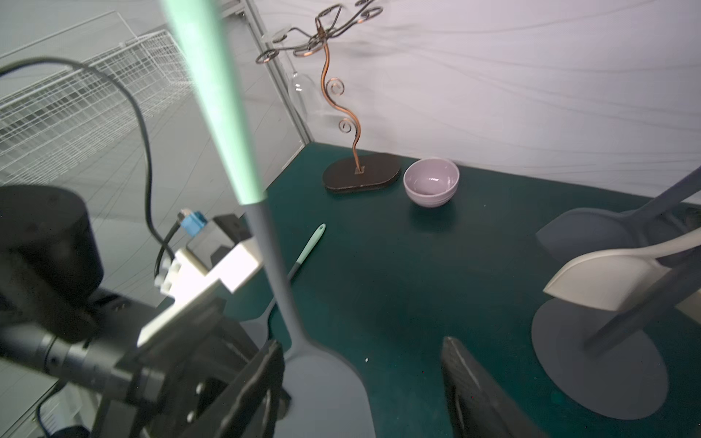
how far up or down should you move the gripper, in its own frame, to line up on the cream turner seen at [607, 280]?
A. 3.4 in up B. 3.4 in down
B.
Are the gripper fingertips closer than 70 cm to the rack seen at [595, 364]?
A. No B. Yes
B.
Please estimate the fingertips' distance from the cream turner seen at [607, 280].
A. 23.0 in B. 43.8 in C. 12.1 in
C.
